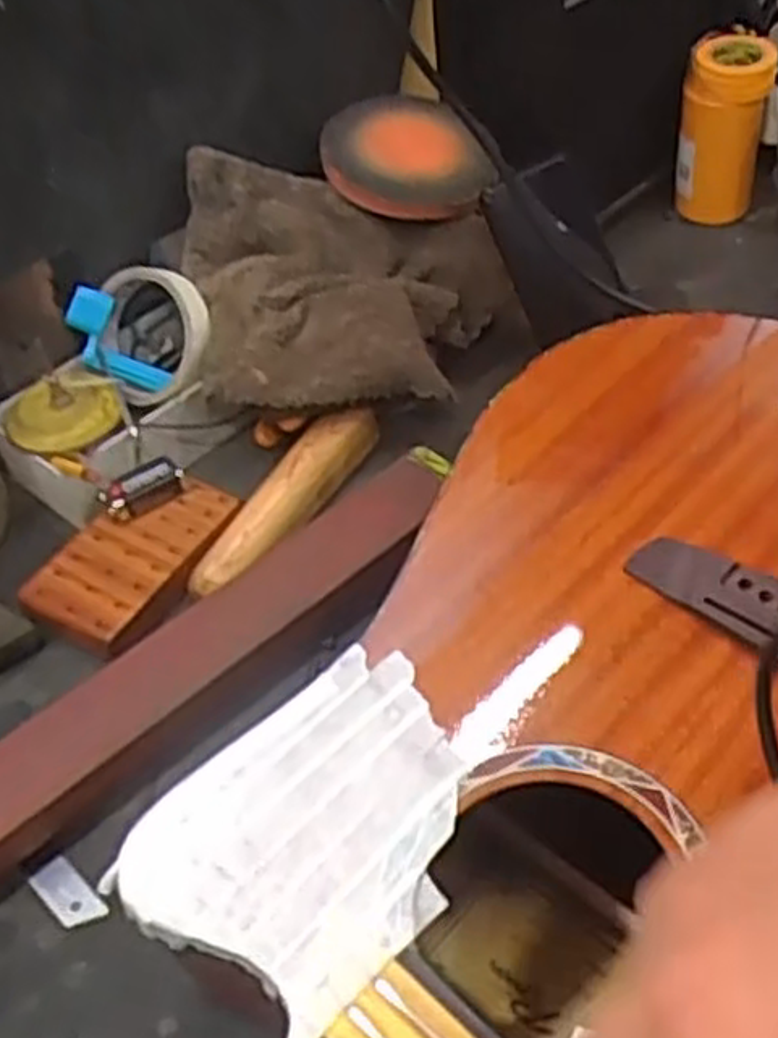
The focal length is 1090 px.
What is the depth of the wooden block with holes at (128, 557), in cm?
65.4
